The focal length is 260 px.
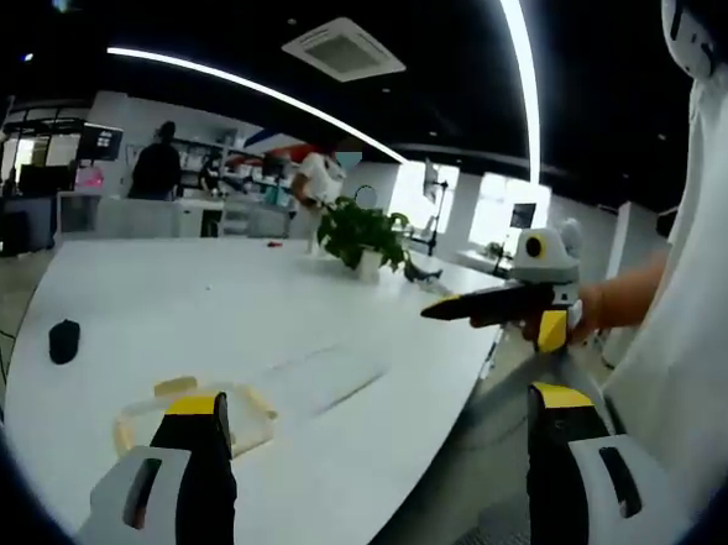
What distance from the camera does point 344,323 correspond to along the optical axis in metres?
0.59

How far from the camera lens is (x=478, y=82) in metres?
2.32

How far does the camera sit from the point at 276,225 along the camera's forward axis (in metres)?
3.09

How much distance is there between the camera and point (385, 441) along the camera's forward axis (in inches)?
10.72

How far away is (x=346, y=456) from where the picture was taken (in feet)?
0.79

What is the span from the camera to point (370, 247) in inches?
37.24

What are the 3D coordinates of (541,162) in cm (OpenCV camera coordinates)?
(328.8, -206.7, 374.3)

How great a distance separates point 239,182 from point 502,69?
4.47 m

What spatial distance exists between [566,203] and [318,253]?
17.721ft

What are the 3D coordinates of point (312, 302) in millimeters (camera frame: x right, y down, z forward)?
(-135, 76, 668)

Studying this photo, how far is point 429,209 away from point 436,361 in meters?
5.30

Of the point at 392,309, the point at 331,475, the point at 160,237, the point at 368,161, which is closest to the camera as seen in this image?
the point at 331,475

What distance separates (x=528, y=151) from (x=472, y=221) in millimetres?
1871

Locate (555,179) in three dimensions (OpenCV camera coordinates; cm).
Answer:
(396.0, -194.7, 413.4)

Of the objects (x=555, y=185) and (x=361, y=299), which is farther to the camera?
(x=555, y=185)

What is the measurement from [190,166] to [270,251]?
4222 mm

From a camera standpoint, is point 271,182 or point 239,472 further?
point 271,182

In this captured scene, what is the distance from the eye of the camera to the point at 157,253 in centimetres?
69.6

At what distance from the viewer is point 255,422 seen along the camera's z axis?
255mm

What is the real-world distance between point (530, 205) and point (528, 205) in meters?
0.06

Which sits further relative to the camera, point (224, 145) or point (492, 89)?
point (224, 145)

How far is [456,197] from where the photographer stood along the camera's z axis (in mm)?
5104

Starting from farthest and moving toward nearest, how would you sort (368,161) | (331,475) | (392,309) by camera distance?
(368,161), (392,309), (331,475)
